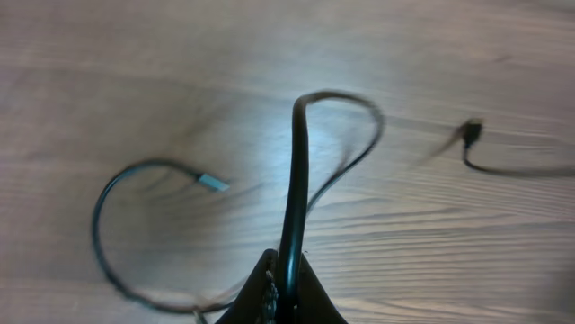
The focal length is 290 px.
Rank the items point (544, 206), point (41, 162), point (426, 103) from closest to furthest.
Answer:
point (41, 162), point (426, 103), point (544, 206)

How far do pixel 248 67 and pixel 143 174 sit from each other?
149 mm

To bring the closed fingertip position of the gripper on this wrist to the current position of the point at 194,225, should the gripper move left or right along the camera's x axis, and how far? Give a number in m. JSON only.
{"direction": "left", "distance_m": 0.095}

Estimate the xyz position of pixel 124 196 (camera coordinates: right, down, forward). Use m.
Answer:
(-0.161, 0.034, 0.285)

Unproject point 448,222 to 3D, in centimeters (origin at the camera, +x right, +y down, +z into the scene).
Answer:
(19.1, 7.2, 34.6)

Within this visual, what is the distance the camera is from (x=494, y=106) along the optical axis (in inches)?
13.49

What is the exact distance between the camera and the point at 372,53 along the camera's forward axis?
31.3cm

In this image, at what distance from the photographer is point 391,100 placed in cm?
32.1

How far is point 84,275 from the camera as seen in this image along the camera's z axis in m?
0.285

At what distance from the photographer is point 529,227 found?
1.199 ft

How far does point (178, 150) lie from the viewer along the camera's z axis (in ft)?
0.950

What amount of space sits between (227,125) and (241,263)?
0.476 feet

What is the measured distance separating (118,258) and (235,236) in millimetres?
118

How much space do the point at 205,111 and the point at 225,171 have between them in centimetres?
6.4

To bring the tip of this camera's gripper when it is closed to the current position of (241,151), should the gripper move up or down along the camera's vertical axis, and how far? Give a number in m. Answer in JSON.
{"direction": "up", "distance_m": 0.045}

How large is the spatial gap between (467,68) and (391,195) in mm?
171

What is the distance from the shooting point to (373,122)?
320 mm

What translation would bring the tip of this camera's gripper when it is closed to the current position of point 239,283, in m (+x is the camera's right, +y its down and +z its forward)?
(-0.052, 0.096, 0.216)

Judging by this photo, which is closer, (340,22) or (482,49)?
(340,22)

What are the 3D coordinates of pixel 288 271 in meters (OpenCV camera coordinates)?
(0.000, 0.030, 0.081)

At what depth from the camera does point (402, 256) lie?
34.0 centimetres

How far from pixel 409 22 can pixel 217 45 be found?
0.680 ft

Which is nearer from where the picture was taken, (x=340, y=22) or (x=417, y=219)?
(x=340, y=22)

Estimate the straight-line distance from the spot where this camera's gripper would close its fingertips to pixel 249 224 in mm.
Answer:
218

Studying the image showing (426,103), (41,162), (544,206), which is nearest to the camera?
(41,162)

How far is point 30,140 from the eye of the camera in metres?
0.267
